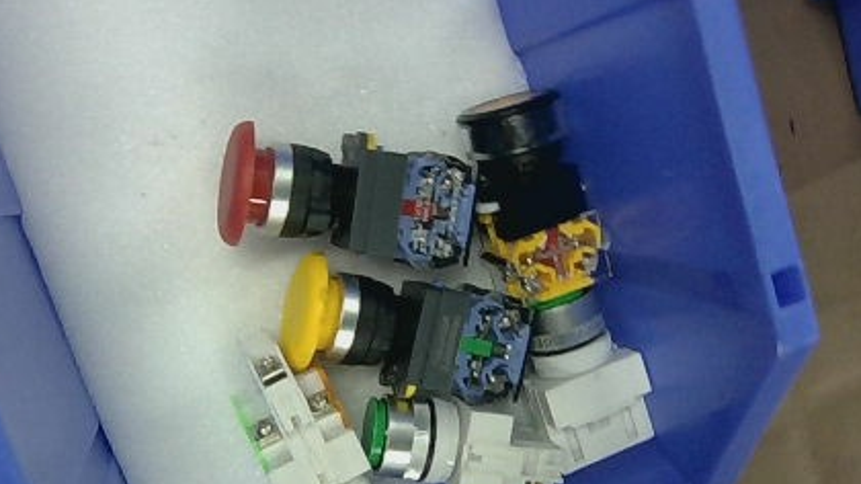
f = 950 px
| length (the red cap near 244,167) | 3.5 centimetres. |
